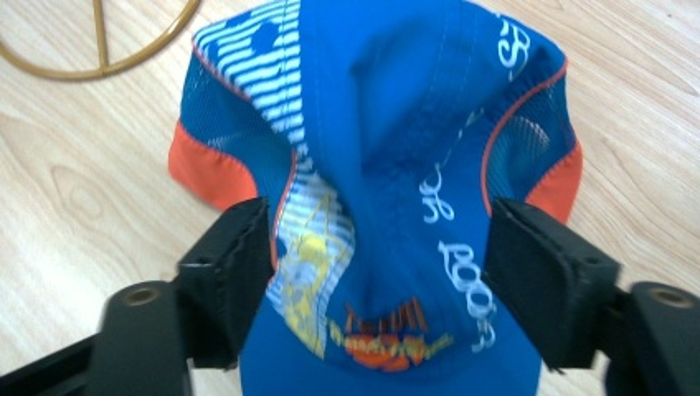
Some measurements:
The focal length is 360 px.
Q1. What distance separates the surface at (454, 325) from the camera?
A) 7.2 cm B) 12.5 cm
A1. B

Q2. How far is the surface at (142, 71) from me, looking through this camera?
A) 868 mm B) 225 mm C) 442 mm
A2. B

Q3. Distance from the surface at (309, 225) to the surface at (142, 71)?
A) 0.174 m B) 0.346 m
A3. A

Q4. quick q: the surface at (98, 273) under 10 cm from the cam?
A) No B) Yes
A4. A

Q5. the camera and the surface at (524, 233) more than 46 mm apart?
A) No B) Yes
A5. B

